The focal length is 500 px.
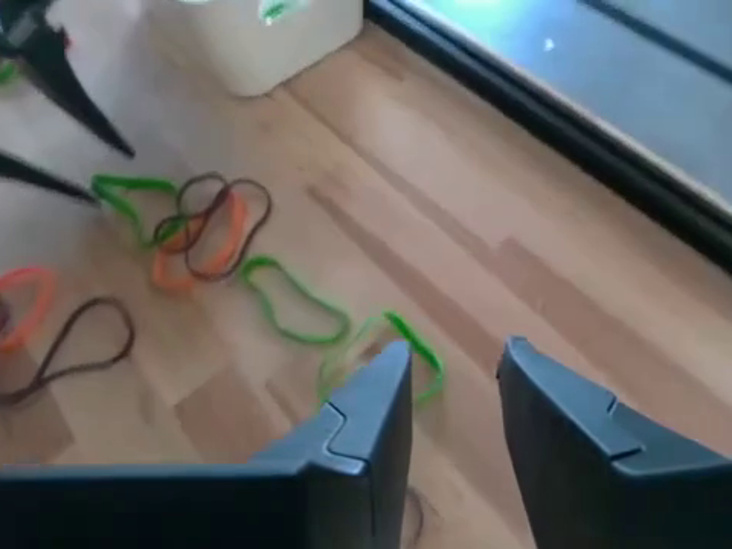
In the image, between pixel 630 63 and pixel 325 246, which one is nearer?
pixel 325 246

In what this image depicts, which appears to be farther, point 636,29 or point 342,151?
point 636,29

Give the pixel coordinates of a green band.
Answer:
(398, 339)

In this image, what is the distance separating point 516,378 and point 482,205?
227 mm

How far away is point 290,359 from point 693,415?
0.678 ft

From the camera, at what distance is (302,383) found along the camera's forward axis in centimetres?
26.3

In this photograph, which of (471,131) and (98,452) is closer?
(98,452)

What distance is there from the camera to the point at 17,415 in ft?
0.904

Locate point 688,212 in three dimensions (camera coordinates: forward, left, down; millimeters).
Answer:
(262, -183, -35)

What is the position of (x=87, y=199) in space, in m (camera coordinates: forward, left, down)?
(0.326, 0.173, -0.047)

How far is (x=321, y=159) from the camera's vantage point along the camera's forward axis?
0.335 m

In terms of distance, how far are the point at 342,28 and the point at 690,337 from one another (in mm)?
315

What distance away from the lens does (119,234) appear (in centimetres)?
32.6

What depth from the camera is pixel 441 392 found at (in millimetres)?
250

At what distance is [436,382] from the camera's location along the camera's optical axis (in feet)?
0.826

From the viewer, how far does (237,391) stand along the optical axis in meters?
0.266

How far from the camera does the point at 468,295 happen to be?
27.4 cm
